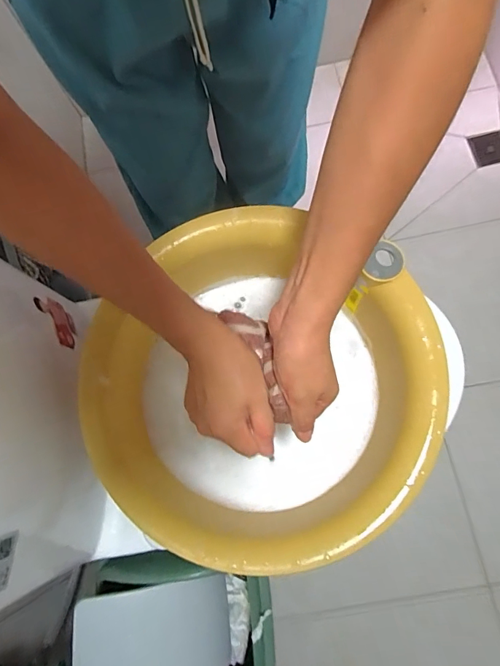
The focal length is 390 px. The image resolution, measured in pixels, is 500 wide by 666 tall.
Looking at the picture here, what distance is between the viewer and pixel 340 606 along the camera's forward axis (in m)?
0.84

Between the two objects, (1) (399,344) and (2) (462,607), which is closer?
(1) (399,344)

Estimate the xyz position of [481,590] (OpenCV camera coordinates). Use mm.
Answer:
(467, 520, 793)

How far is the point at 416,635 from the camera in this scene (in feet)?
2.56

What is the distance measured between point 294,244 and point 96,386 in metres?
0.27

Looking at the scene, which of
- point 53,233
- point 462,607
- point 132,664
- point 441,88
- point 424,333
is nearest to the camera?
point 441,88

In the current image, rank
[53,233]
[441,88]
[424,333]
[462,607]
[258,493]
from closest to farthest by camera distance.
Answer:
[441,88] < [53,233] < [424,333] < [258,493] < [462,607]

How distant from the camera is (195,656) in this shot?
0.54 meters

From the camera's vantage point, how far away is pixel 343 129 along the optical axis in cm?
26.2

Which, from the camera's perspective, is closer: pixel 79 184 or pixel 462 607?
pixel 79 184

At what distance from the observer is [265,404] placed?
324 millimetres

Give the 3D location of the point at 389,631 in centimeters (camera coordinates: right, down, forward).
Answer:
(28.1, 60.3, 79.2)

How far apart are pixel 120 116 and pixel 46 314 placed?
260 millimetres

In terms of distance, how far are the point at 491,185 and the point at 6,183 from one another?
122.0cm

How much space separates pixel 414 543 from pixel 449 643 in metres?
0.17

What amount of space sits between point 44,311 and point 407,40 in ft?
1.50

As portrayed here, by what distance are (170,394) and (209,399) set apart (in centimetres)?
18.3

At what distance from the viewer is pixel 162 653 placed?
53.1 cm

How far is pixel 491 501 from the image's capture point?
848 mm

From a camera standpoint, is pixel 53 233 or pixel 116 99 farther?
pixel 116 99

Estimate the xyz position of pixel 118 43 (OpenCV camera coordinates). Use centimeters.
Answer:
(-13.4, -29.5, 40.1)

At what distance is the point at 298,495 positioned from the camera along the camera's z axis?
1.452 feet

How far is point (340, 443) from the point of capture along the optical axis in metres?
0.46
